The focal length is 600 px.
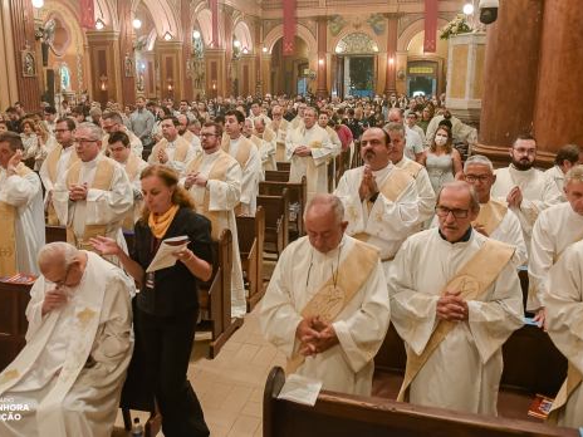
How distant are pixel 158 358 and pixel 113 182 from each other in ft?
7.68

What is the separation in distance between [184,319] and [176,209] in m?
0.66

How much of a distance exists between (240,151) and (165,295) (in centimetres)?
449

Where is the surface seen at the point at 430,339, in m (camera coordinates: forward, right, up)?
(3.08, 0.71, -0.62)

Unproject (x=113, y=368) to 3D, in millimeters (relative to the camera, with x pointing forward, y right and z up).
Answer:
(3490, -1047, -884)

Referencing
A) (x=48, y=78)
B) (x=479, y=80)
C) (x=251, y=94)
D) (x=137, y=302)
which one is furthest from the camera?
(x=251, y=94)

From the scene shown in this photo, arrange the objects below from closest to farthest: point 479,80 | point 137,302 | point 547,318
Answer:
point 547,318
point 137,302
point 479,80

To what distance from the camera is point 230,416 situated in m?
4.35

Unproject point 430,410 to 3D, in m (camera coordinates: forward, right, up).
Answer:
(2.38, 0.55, -0.76)

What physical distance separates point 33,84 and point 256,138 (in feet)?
24.7

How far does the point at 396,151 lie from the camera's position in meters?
5.37

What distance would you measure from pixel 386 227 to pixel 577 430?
2510mm

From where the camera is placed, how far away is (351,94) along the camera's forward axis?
34742mm

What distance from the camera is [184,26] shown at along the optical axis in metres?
24.1

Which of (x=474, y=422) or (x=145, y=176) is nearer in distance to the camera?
(x=474, y=422)

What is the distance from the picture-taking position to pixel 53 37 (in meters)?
24.1

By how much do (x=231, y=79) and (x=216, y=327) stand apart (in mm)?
24688

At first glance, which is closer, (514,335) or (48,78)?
(514,335)

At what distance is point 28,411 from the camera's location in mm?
3251

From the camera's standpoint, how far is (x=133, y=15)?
21.1 m

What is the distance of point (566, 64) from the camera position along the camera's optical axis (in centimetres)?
591

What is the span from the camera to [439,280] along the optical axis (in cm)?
308

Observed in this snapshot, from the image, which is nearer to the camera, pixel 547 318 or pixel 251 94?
pixel 547 318
